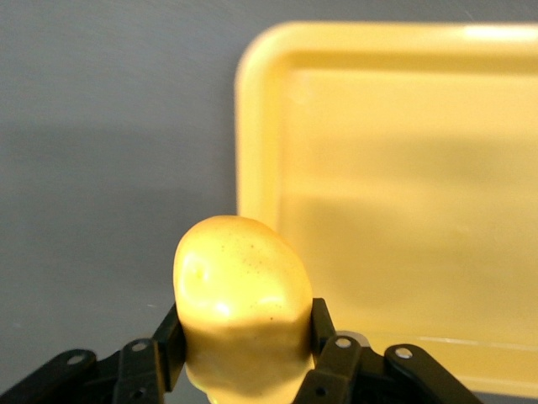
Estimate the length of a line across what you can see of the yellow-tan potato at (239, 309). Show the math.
Actual size ≈ 5.7 cm
Edge pixels: (177, 311), (311, 308)
Size in pixels = √((311 − 177)² + (311 − 308)²) = 134 px
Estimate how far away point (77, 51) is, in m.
0.232
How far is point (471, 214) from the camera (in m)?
0.238
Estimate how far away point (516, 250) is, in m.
0.244
